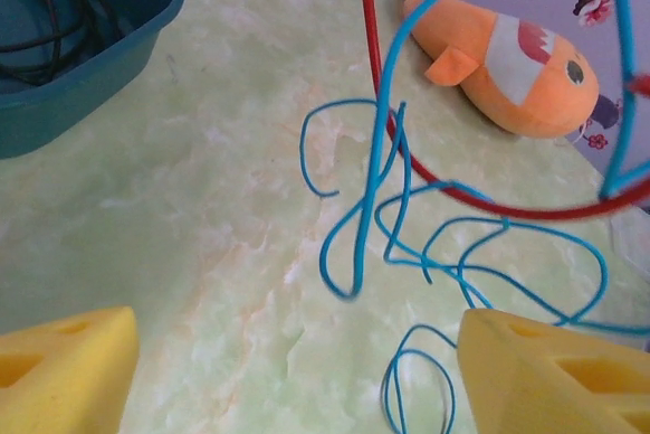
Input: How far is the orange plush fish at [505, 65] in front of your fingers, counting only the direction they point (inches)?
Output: About 12.2 inches.
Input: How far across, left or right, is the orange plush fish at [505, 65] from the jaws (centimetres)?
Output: Close to 17.8 centimetres right.
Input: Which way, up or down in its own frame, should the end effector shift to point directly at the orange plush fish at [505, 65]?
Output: The gripper should go down.
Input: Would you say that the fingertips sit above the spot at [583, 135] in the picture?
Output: No.
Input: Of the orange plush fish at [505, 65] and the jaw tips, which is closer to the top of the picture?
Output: The orange plush fish at [505, 65] is closer to the top edge than the jaw tips.
